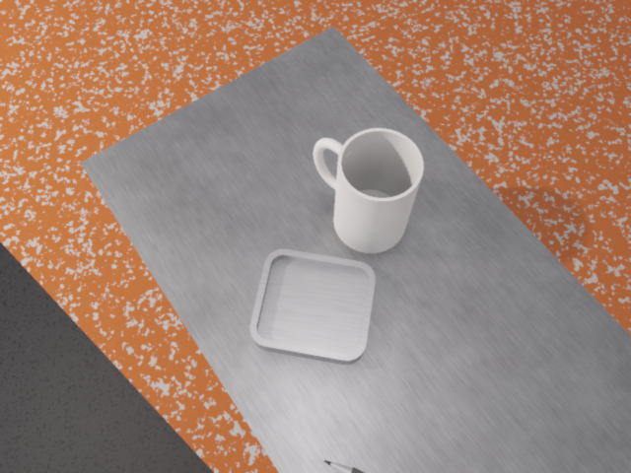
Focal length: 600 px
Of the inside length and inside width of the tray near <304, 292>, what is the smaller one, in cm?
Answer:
8.7
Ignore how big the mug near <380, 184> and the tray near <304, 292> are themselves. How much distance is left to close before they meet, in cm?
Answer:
1.8
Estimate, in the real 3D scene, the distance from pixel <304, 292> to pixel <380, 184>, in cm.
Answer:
13.9
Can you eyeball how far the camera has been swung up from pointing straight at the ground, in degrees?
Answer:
25
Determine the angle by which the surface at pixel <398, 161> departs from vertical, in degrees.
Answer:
0
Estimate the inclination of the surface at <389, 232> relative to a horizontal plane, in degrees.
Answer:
90
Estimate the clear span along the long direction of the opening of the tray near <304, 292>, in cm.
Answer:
9.7
